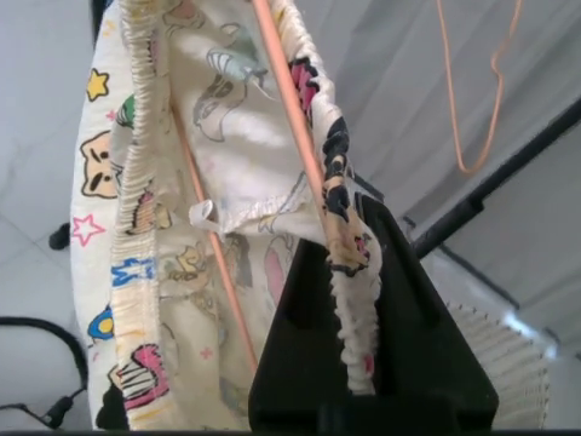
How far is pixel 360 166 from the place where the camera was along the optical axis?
1477mm

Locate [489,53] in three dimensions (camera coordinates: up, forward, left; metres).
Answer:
(0.437, 1.008, -0.530)

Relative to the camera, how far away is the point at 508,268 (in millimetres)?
1367

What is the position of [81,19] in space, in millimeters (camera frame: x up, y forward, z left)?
(747, 1514, 786)

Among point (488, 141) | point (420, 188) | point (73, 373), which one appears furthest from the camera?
point (420, 188)

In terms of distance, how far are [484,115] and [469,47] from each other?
19.4 centimetres

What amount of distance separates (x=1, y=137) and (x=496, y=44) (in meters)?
1.414

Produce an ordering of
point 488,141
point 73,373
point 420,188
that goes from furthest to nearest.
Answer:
point 420,188 → point 488,141 → point 73,373

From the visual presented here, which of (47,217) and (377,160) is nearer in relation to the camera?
(47,217)

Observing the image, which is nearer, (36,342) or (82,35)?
(36,342)

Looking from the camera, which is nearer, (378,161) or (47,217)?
(47,217)

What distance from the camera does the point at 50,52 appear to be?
4.589 feet

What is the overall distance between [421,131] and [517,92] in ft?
1.019

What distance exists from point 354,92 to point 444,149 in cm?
35.8

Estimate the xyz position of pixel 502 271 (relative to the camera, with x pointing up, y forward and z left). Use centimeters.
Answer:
(-19.8, 139.0, -77.9)

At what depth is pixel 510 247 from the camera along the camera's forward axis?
4.315 feet

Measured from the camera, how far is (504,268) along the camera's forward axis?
1376mm

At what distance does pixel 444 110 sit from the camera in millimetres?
1174

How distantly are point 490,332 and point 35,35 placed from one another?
171.1cm

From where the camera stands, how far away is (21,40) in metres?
1.390

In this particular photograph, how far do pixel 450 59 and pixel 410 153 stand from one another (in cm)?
33.8

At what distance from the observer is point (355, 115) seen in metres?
1.371

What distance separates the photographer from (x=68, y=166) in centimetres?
119.3
